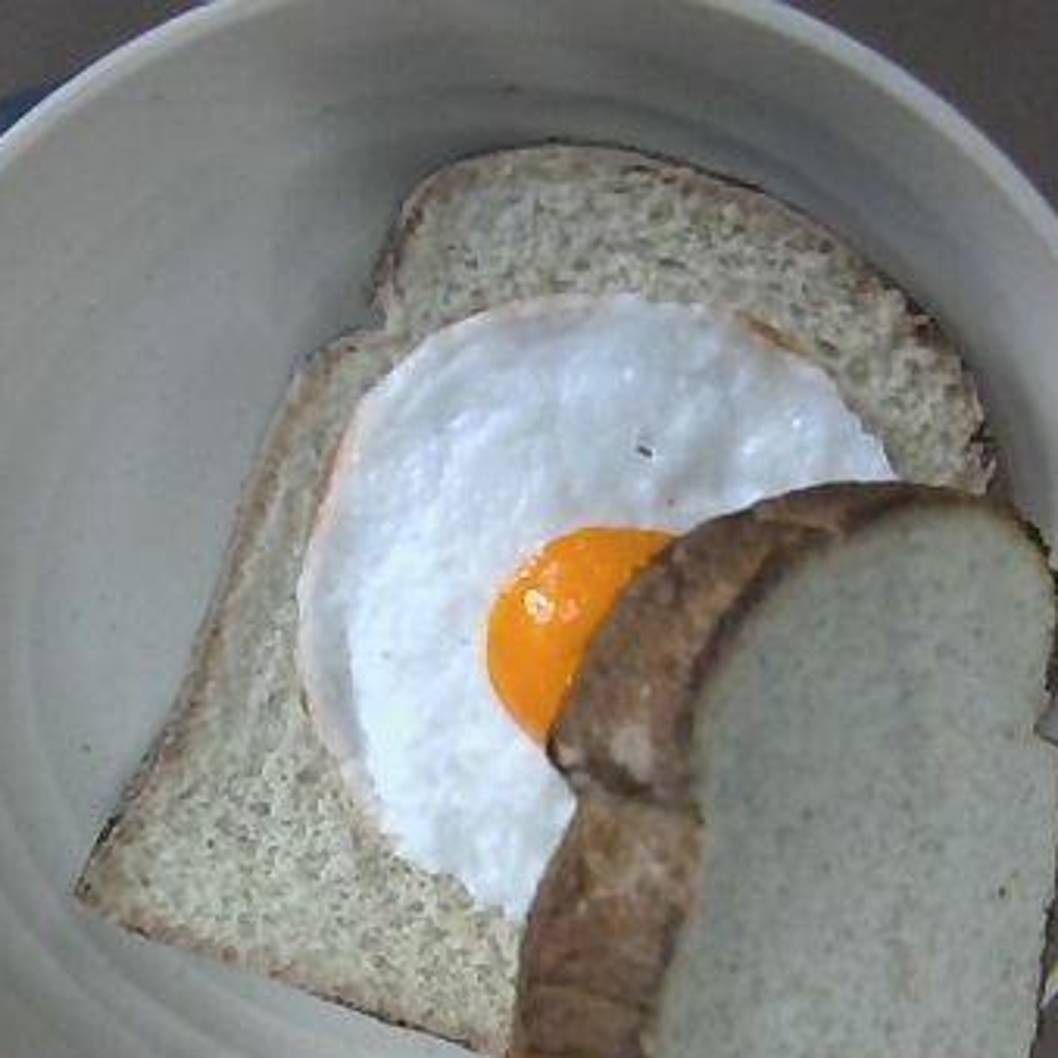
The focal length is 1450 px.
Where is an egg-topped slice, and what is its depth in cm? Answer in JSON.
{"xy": [557, 435], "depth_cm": 19.4}
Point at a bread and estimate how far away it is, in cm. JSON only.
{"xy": [784, 959], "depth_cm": 16.0}
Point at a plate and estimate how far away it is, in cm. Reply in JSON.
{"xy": [63, 372], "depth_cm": 20.0}
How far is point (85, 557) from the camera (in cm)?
21.4
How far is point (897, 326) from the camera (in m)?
0.198
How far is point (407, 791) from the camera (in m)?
0.210
